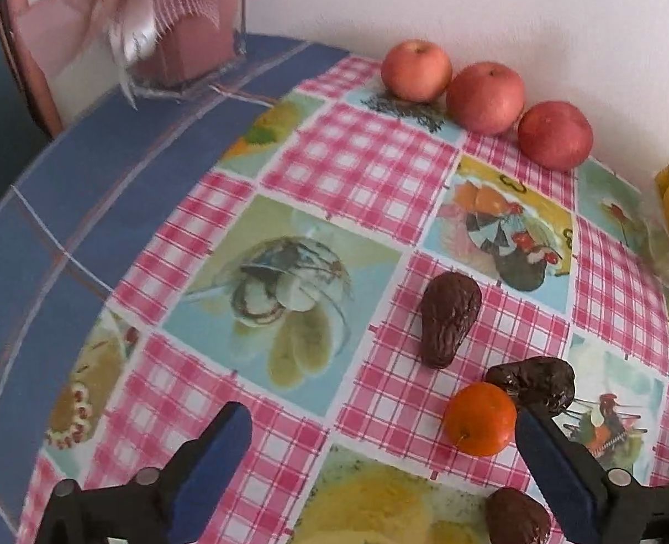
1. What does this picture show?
It shows a table covered with a pink checked and picture-printed cloth, with fruit and some dark wrinkled items on it and two dark gripper fingers in the foreground.
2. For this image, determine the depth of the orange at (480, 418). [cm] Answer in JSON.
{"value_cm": 13.7}
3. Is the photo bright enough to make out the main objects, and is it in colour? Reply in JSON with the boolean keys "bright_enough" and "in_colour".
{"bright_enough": true, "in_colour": true}
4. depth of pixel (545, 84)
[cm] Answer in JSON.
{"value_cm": 28.4}
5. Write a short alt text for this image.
A robot gripper reaches over a patterned tablecloth with an orange fruit, dark wrinkled items and three reddish apples on it.
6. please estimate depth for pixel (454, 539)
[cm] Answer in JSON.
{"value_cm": 13.1}
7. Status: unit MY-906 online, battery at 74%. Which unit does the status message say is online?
The unit online is MY-906.
